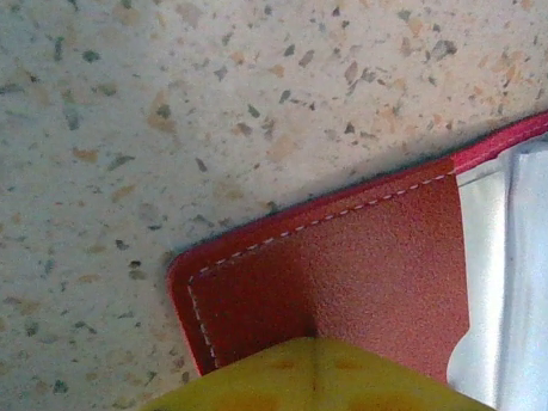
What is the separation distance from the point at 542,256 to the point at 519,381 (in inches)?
1.60

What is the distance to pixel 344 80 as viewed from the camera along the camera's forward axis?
3.10 inches

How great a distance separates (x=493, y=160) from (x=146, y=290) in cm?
7.5

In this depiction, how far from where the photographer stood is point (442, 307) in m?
0.105

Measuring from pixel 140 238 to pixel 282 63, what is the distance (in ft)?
0.116

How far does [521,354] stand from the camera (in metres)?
0.119

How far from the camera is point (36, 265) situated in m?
0.070

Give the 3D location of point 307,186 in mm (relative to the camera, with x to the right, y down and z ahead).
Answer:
(6, -3, 84)

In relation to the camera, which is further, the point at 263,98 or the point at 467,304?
the point at 467,304

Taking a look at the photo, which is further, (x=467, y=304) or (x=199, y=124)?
(x=467, y=304)

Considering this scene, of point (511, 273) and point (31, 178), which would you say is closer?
point (31, 178)

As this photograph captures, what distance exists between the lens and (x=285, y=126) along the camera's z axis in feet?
0.254

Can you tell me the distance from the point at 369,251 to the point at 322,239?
0.038 feet

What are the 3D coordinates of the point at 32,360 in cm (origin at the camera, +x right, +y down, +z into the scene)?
(-3.7, 2.4, 7.5)

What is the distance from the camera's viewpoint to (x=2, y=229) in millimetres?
66

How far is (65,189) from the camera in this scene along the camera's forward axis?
0.067 metres

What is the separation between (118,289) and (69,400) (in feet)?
0.070

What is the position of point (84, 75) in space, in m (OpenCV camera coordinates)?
(-0.025, -0.017, 0.063)

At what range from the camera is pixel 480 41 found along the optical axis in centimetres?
8.8

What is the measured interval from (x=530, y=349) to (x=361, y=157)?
0.077m

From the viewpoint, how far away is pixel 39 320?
0.239 feet
